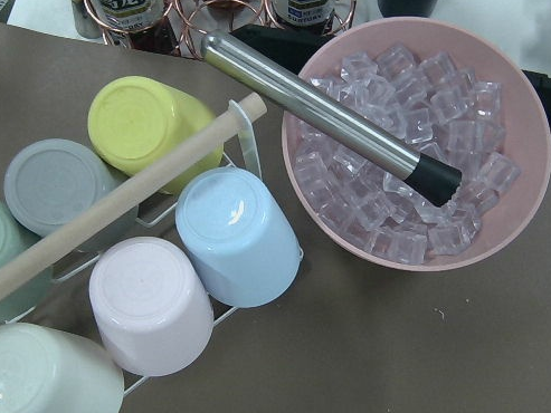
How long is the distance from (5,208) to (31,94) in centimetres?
22.9

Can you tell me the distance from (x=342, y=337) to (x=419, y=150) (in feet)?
0.550

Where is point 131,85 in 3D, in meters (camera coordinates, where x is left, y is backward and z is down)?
(0.085, -0.315, -0.072)

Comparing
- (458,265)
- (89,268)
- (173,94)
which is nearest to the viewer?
(173,94)

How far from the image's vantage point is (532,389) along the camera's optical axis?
1.371 feet

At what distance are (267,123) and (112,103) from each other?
0.196 metres

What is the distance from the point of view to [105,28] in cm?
52.5

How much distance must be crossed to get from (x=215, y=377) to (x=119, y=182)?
0.189m

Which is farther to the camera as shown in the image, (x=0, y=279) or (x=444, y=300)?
(x=444, y=300)

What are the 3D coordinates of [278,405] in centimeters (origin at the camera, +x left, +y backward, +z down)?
(-0.3, -41.7, 16.2)

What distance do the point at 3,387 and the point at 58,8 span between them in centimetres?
51.4

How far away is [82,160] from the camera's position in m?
0.308

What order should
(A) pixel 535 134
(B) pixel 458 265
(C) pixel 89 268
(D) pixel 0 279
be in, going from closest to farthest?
(D) pixel 0 279, (B) pixel 458 265, (A) pixel 535 134, (C) pixel 89 268

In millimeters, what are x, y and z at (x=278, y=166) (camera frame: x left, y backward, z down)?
(-3, -477, -36)

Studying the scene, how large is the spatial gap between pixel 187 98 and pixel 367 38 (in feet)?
0.528

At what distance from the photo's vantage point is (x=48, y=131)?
0.488 meters

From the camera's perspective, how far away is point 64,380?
0.278 metres

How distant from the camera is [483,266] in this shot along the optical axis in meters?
0.448

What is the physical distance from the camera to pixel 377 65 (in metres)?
0.420

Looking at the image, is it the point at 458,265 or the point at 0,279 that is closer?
the point at 0,279

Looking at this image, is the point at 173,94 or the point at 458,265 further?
the point at 458,265

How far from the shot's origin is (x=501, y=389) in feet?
1.372

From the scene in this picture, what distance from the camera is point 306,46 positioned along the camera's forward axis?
0.464 metres
